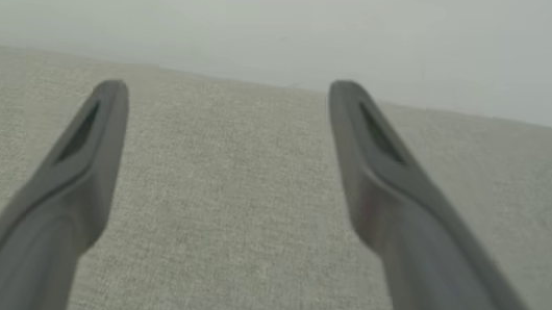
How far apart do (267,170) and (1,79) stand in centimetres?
25.3

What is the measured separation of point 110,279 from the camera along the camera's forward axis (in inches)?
11.07

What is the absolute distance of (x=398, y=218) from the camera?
8.3 cm

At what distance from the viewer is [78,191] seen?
79mm

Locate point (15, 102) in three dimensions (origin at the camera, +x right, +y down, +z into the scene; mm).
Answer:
(-212, -41, 396)

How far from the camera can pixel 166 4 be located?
2.004ft

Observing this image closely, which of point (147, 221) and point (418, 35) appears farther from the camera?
point (418, 35)

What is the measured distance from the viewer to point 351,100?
101 millimetres

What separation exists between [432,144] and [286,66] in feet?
0.861

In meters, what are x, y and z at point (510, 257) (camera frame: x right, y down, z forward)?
(0.143, 0.061, 0.342)

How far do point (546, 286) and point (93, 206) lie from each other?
0.314 metres

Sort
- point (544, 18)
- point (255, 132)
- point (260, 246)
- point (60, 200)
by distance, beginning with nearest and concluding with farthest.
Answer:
point (60, 200), point (260, 246), point (255, 132), point (544, 18)

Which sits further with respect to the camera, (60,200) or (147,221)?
(147,221)

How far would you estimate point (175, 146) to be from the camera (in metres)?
0.378

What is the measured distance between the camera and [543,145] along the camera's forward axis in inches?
18.14

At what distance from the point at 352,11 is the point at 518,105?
0.236 meters

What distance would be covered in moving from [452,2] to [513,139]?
197 mm

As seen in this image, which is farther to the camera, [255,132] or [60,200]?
[255,132]

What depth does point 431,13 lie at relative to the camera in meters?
0.589

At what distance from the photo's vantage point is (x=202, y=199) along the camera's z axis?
33.8cm

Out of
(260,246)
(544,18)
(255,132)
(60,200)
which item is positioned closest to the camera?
(60,200)

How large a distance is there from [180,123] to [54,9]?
0.349 m

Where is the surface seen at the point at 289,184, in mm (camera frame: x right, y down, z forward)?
(8, 19, 363)
